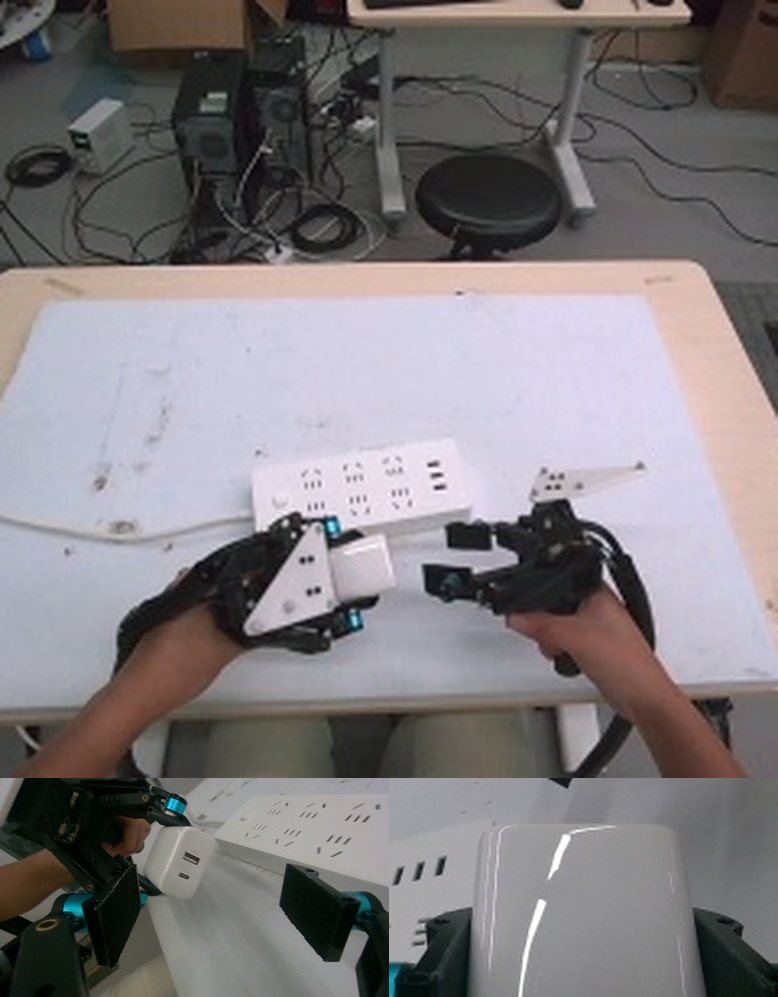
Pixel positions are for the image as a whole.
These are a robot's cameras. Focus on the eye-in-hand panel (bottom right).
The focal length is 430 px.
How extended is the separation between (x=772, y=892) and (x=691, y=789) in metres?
0.079

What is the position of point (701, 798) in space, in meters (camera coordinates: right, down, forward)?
(0.060, -0.045, 0.237)

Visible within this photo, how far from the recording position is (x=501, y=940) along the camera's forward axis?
3.01 inches

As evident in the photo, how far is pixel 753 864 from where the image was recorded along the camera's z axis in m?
0.203

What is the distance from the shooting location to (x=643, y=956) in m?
0.077

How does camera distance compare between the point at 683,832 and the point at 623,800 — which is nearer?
the point at 683,832

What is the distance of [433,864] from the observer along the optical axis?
22.9 cm

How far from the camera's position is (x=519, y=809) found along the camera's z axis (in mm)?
282

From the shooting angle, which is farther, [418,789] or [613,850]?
[418,789]

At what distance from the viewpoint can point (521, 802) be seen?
0.285m

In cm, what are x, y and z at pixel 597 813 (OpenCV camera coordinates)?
(0.7, -4.2, 25.6)

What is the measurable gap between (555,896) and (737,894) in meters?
0.135

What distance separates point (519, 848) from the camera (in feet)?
0.288

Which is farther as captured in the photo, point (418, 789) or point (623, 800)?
point (418, 789)

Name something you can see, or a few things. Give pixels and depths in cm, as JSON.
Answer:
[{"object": "white wall charger", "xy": [581, 942], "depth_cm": 7.7}]

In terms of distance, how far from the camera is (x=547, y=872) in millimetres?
85

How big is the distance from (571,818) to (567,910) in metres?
0.185

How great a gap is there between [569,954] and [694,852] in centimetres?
15.5
